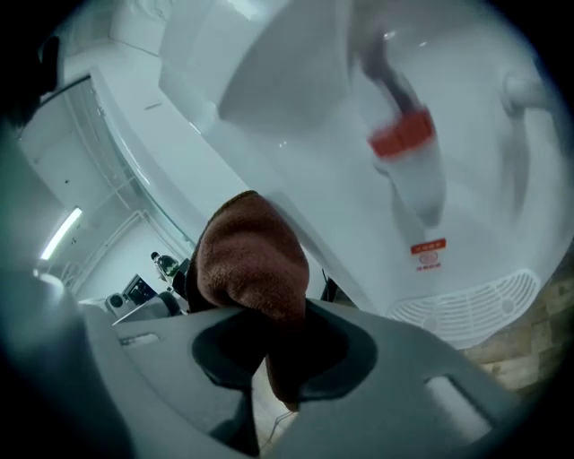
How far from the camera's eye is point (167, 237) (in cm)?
293.7

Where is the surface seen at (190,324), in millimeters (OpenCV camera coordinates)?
(-50, 49, 52)

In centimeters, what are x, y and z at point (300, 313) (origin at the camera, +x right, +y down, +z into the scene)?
(0.9, 5.4, 8.0)

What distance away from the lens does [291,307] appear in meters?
0.08

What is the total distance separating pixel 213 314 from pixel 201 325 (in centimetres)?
1.3

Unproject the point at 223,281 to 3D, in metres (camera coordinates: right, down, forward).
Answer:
(-0.038, 0.030, 0.074)

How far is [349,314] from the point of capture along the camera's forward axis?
7.0cm

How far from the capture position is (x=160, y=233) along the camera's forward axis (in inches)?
112.69

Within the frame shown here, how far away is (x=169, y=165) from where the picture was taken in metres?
0.38

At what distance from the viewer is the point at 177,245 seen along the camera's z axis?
3.06 metres

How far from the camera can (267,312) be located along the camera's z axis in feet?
0.24

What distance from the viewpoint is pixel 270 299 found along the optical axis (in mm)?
75

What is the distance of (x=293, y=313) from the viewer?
77 millimetres
